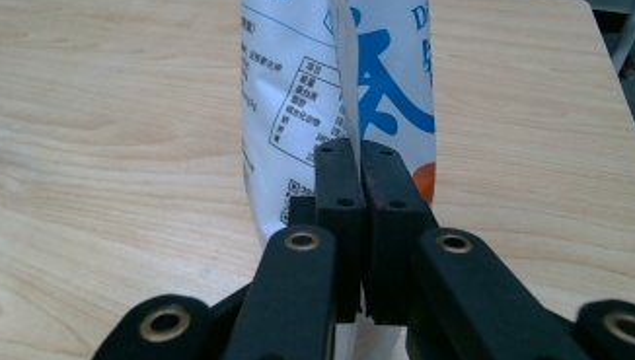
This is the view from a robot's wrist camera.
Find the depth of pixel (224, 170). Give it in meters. Roughly 0.245 meters from the viewpoint.
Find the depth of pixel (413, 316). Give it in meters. Roughly 0.078 meters from the viewpoint.
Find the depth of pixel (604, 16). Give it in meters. Roughly 1.422 meters from the viewpoint.
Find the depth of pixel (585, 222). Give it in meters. Roughly 0.209 meters from the viewpoint.
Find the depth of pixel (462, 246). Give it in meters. Roughly 0.073 meters from the viewpoint.
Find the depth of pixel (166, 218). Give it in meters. Roughly 0.219 meters from the viewpoint.
